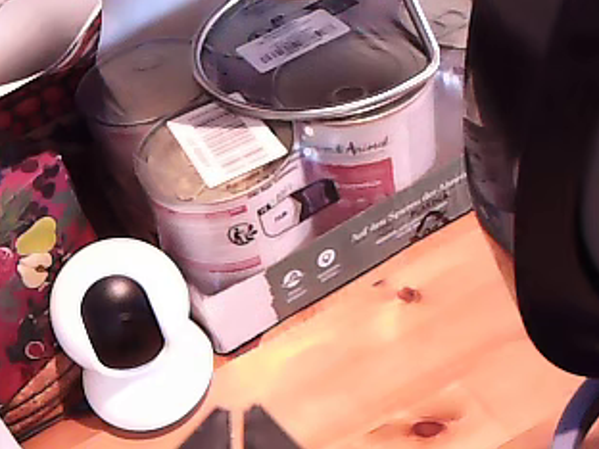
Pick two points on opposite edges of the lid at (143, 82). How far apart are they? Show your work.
Actual span ≈ 7.6 cm
Opposite edges: (78, 97), (190, 72)
Apparent span = sqrt((190 - 78)^2 + (97 - 72)^2) = 115 px
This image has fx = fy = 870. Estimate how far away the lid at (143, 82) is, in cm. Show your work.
Depth = focal length * actual span / apparent span = 870 * 7.6 / 115 = 57.5 cm
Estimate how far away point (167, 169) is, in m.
0.522
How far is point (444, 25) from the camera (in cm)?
57.5
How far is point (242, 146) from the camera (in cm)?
51.7
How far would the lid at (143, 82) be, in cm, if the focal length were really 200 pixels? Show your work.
Depth = focal length * actual span / apparent span = 200 * 7.6 / 115 = 13.2 cm
